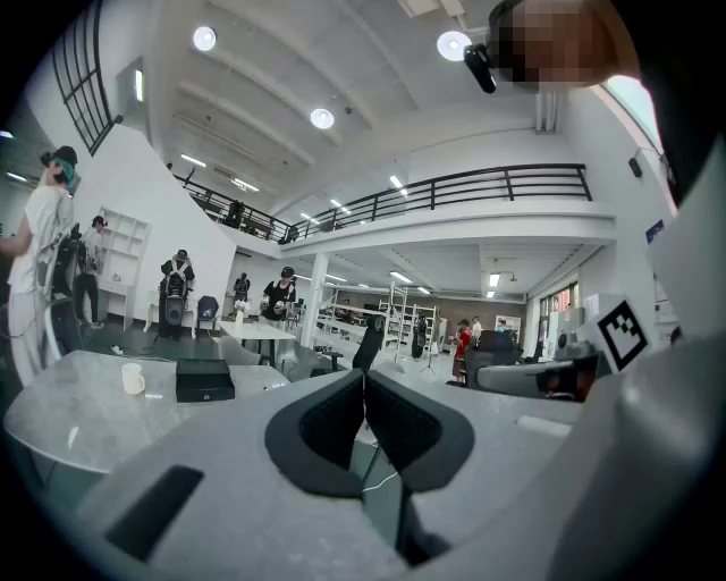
how far away is the spot at pixel (x=267, y=275) from the camera in this shot
(Unit: meters) Number only.
6.00
How far from the spot at pixel (x=204, y=294) is the spot at pixel (x=475, y=359) (meters)? Number only.
4.57
Compare the spot at pixel (x=284, y=174) with the spot at pixel (x=481, y=185): which one is closer to the camera?
spot at pixel (x=481, y=185)
How distant is the spot at pixel (x=267, y=275) from the spot at pixel (x=284, y=174) (meters)? Number only.
4.35
What's the z-distance of the spot at pixel (x=204, y=294) from the camera (meters)? Number only.
2.85
How far are the spot at pixel (x=481, y=185) and the spot at pixel (x=337, y=241) from each other (meters)? Number only.
3.08
The spot at pixel (x=346, y=137) closer than 3m to the lens? (yes/no)
No.
How much distance separates the camera from the spot at pixel (x=475, y=359) (meters)? Number only.
1.16
